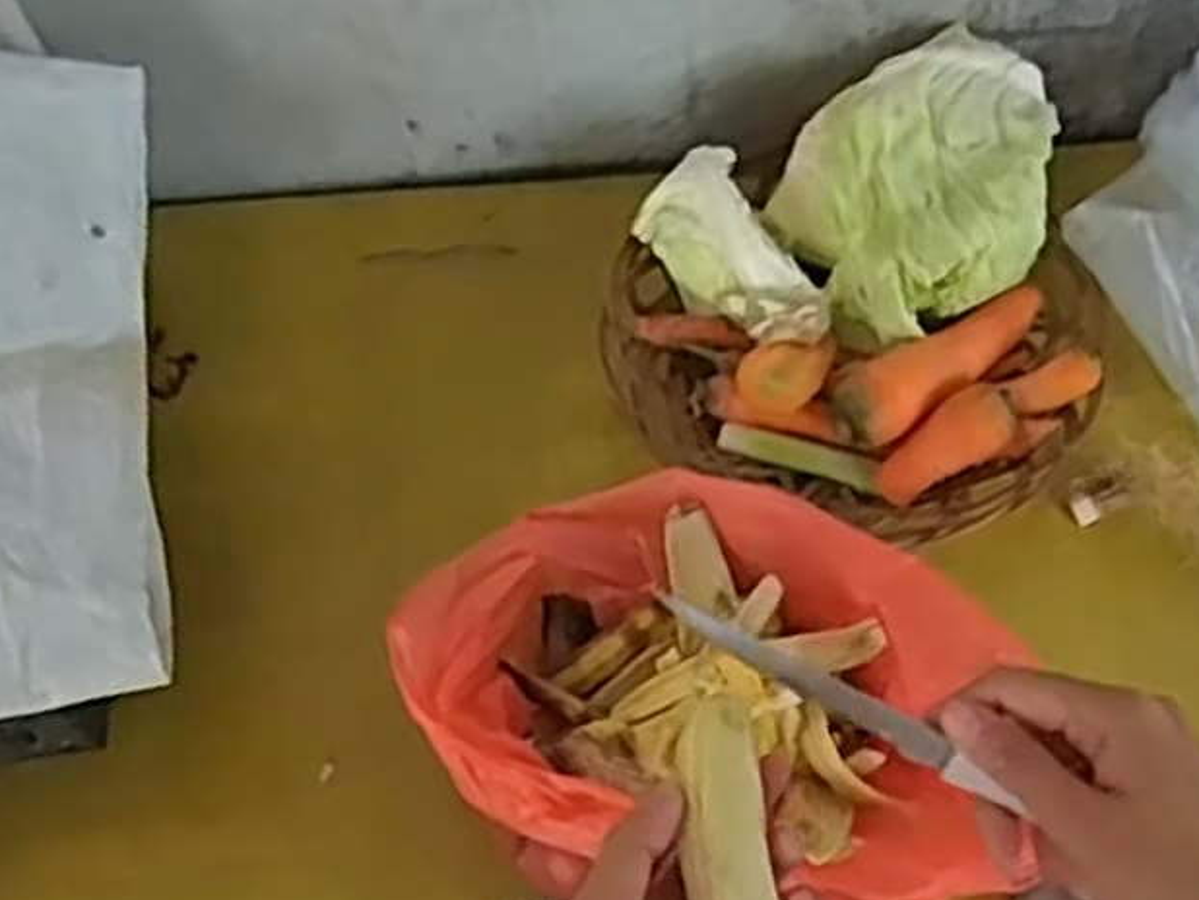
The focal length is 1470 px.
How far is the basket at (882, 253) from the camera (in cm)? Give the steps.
Edges: (944, 27), (944, 539)
Real size ≈ 23.4 cm
Size in the image = 539 - 27 = 512 px
Distance = focal length · real size / size in the image = 1470 · 23.4 / 512 = 67.2 cm
